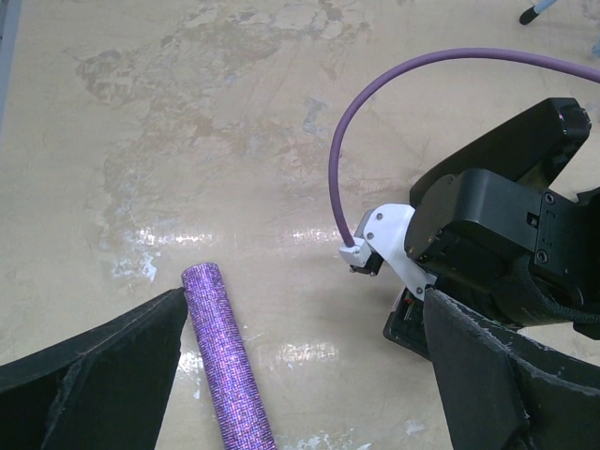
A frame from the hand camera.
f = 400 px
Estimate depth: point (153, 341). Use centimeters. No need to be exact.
It's about 12 cm away.
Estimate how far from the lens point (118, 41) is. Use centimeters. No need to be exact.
Looks like 52 cm.
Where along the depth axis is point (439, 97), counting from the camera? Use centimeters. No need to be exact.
Roughly 55 cm from the viewpoint.
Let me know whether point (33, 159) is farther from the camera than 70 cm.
No
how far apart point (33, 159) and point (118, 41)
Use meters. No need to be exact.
Straight line: 0.19 m.
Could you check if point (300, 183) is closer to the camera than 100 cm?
Yes
